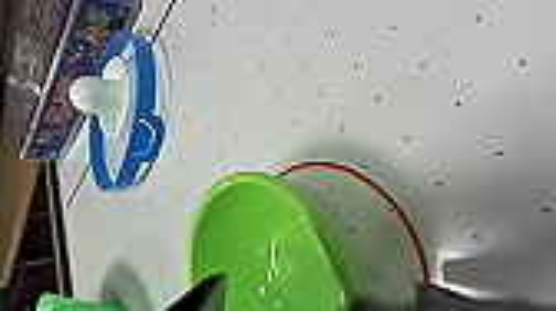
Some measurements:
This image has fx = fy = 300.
[INFO] point <421, 57> observed depth (metres): 0.141
[INFO] range delta point <332, 210> minus point <455, 193> (metres): 0.044
[INFO] Euclidean distance point <455, 193> to point <372, 216> (metres): 0.041
[INFO] point <332, 210> distance from point <421, 57> (metres): 0.092
[INFO] closer one (point <91, 226>, point <210, 183>): point <210, 183>
[INFO] spatial distance point <210, 183> to point <134, 236> (metres): 0.179
[INFO] sensor-to-point <372, 216> distance (metres): 0.156
[INFO] point <134, 236> z distance from camera (metres): 0.371
